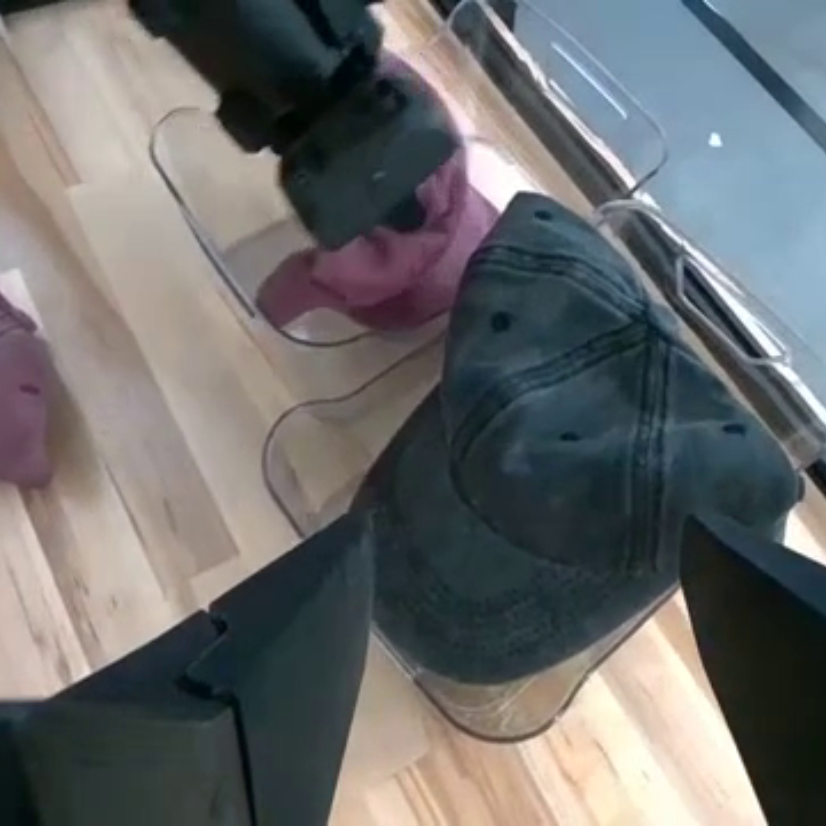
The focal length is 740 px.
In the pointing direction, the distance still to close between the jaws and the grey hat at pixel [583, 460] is 6.8 in.
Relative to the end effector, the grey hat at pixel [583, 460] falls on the right.
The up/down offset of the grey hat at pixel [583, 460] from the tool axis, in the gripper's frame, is 2.5 in down.
